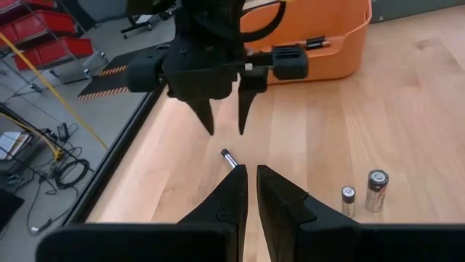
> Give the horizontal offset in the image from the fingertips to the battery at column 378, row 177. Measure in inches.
Right 4.1in.
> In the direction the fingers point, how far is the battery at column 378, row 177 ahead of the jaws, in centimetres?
About 6.8cm.
